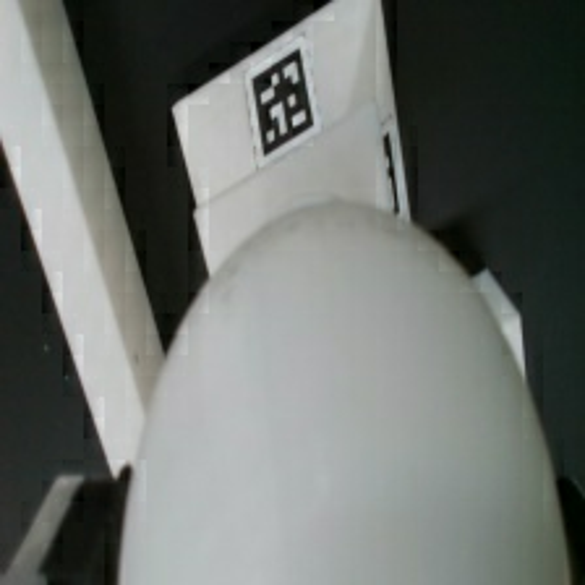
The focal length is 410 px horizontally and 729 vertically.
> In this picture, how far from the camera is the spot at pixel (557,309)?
19.6 centimetres
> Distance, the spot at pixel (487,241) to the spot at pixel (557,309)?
4.2 centimetres
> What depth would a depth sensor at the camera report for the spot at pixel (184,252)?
18.6 centimetres
